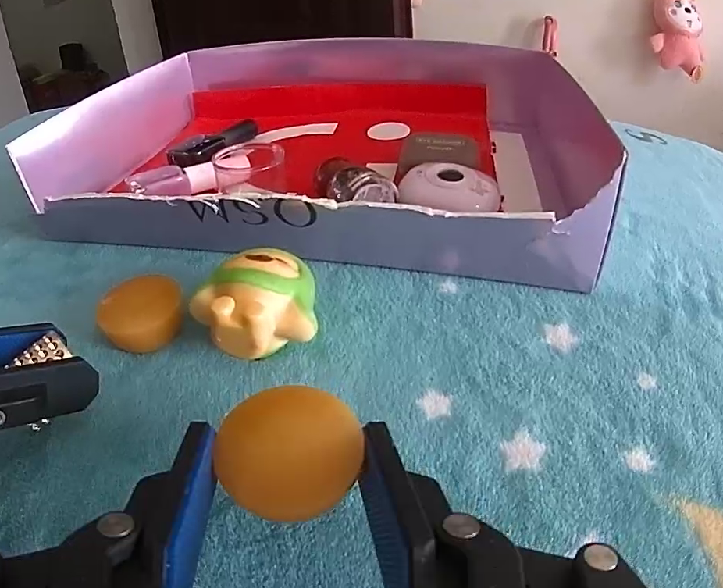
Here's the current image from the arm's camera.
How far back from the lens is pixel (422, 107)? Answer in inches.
14.4 inches
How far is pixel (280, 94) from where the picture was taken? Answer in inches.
14.8 inches
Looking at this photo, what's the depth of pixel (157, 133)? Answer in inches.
13.9 inches
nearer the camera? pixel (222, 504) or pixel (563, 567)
Pixel (563, 567)
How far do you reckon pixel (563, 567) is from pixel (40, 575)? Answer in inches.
3.6 inches
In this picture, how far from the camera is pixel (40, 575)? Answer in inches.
2.3 inches
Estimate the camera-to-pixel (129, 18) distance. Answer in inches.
50.0 inches
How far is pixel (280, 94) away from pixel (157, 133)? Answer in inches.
4.3 inches
